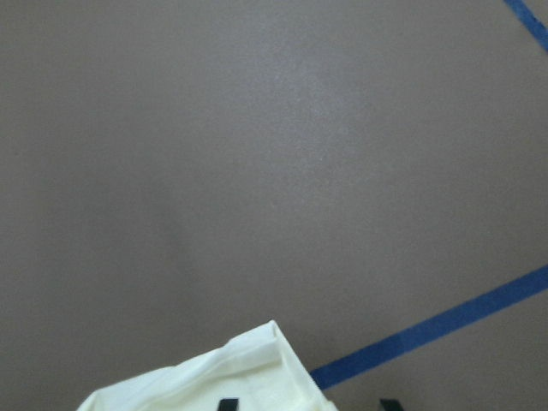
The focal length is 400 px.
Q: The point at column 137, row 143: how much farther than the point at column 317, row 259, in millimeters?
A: 32mm
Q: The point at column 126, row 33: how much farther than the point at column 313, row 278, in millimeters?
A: 64mm
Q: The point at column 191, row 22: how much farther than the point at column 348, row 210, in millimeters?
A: 52mm
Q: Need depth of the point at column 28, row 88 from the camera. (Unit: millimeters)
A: 262mm
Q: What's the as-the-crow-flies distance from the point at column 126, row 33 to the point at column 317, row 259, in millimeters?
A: 201mm
